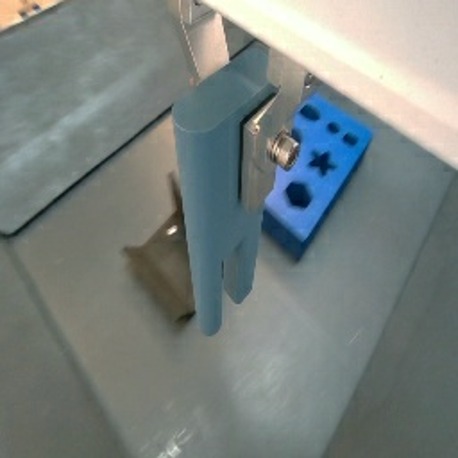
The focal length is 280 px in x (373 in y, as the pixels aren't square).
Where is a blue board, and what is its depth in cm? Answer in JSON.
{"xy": [333, 144], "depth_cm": 47.5}
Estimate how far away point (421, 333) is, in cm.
34.2
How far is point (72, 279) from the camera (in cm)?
42.2
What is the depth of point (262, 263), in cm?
43.2
